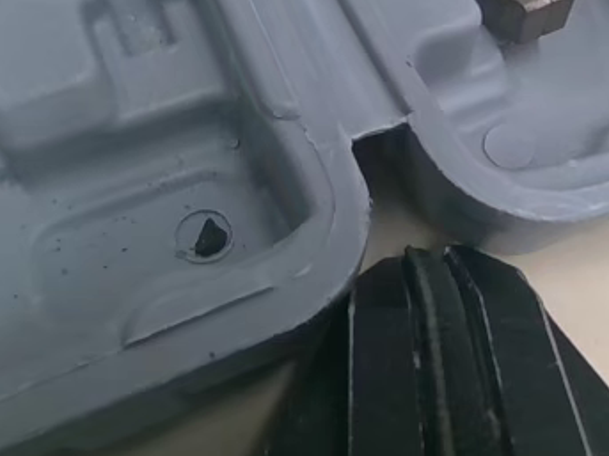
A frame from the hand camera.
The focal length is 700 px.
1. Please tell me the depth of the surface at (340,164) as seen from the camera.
3.2 in.
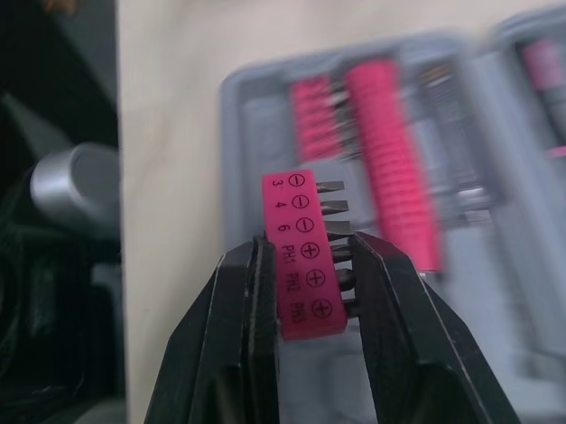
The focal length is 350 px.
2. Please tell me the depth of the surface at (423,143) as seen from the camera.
5.7 in.
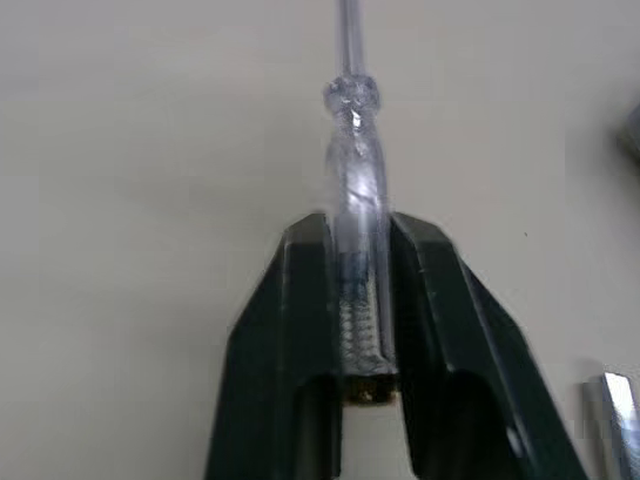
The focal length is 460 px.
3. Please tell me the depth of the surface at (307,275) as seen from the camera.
2.8 in.
